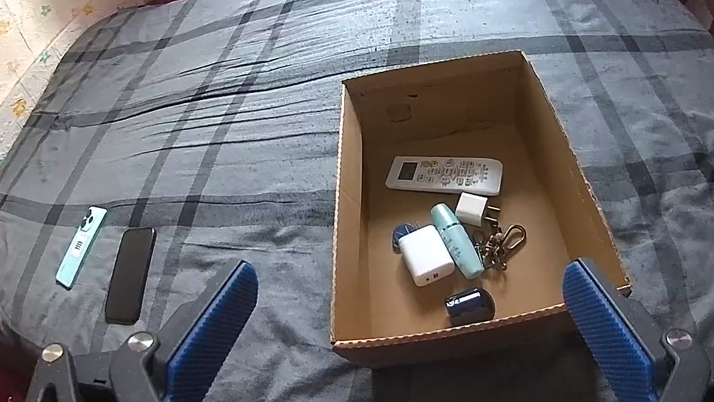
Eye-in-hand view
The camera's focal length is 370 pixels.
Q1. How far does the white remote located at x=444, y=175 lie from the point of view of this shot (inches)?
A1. 16.6 in

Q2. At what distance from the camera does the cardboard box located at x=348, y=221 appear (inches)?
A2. 12.6 in

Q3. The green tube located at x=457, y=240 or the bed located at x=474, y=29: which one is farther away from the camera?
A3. the bed

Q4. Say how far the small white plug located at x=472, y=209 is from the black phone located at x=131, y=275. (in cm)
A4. 47.6 cm

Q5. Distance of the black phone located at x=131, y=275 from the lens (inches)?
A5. 15.7 in

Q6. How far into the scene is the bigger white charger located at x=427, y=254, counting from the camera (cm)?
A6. 35.7 cm

